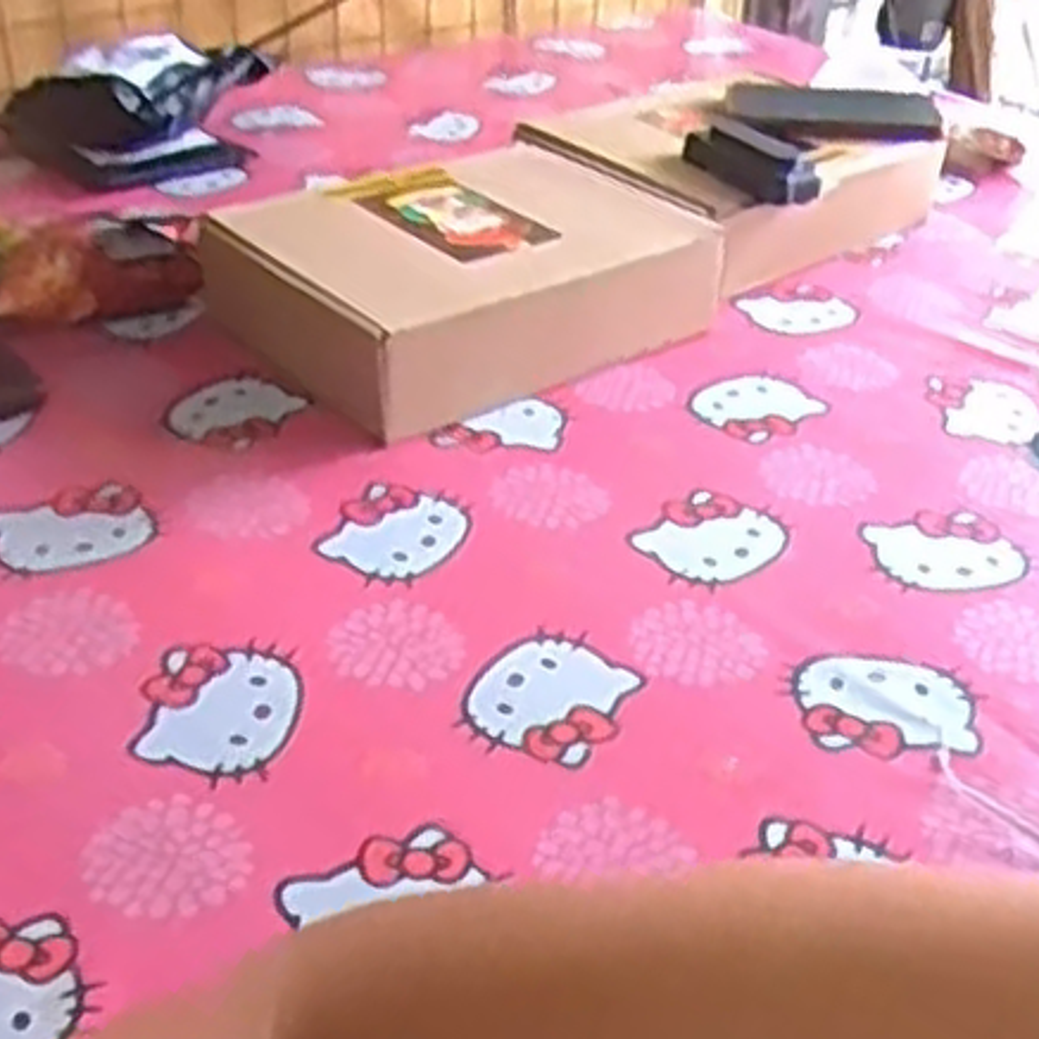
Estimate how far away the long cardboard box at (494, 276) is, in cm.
95.4
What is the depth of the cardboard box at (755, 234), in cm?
112.5
